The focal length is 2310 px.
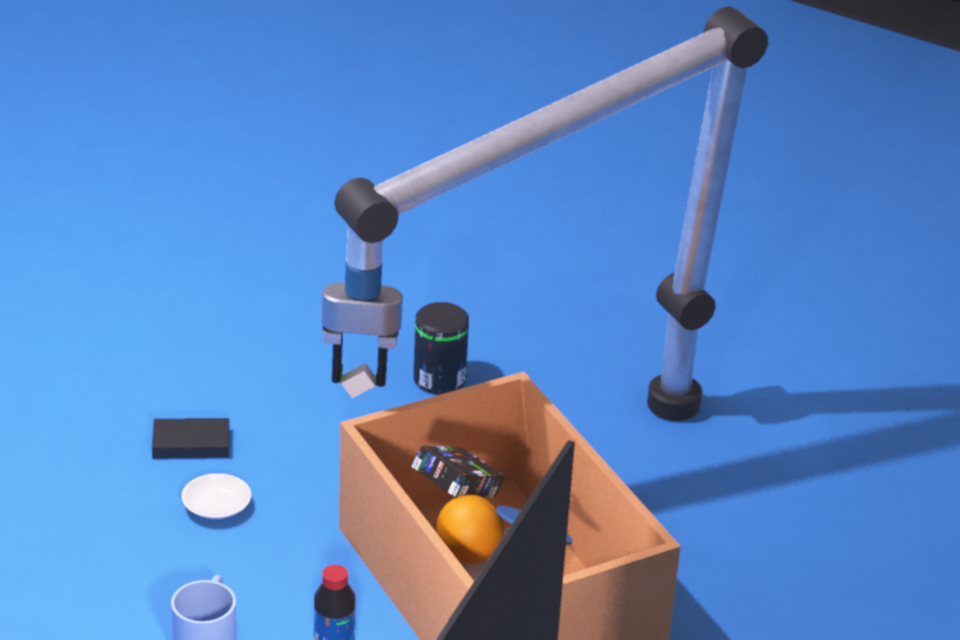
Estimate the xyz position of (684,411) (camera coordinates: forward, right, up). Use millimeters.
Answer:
(3161, 280, -125)

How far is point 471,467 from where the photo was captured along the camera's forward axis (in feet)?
9.17

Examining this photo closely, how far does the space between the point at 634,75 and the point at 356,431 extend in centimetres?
55.6

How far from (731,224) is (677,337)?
1.755 feet

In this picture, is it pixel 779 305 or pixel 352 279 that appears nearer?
pixel 352 279

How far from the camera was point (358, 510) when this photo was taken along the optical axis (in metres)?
2.87

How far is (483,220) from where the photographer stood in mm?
3577

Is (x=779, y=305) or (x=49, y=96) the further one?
(x=49, y=96)

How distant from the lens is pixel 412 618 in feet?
9.16

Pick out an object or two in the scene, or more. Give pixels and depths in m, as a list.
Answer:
- bowl [216,496]: 2.988 m
- can [440,347]: 3.150 m

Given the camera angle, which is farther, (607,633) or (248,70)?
(248,70)

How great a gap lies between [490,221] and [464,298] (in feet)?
0.72

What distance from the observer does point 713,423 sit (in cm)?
317.3

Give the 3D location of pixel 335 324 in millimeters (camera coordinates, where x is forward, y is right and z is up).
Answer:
(2824, -177, -6)

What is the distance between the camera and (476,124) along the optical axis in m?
3.82

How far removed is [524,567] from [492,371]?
0.91m

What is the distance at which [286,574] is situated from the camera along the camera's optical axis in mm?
2875

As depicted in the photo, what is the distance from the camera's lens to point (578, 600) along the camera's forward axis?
8.710ft
